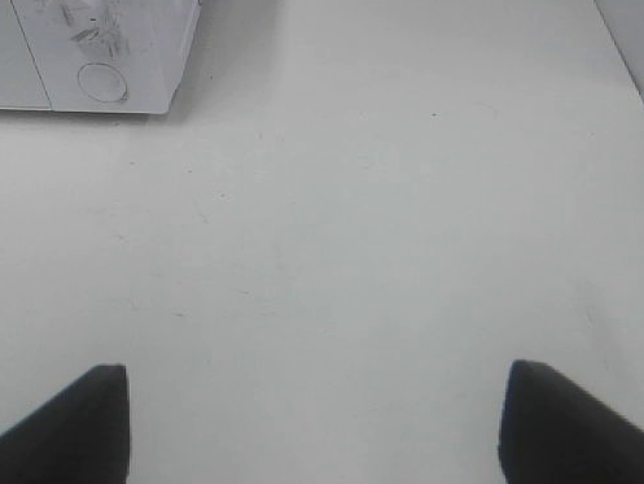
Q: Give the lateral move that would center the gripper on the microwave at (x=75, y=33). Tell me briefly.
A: That's 15.7 centimetres to the left.
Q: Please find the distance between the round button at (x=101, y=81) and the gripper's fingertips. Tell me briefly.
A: Around 43.9 centimetres to the round button at (x=101, y=81).
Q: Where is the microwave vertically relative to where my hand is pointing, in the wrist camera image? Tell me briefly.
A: Go 4.5 centimetres up.
